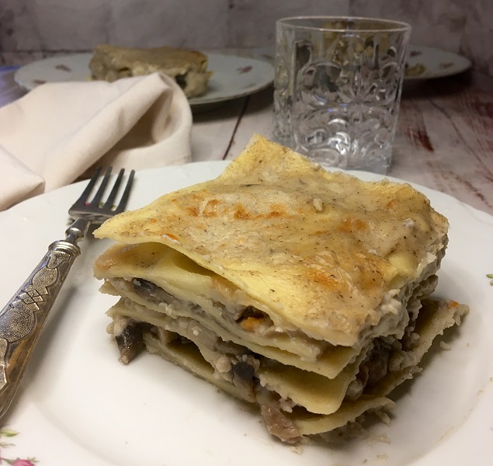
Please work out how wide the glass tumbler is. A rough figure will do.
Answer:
Around 3 in.
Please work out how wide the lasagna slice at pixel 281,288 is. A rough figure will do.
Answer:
Around 4 in.
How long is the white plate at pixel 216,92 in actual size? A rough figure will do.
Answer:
Around 8 in.
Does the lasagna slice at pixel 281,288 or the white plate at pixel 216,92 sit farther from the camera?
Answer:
The white plate.
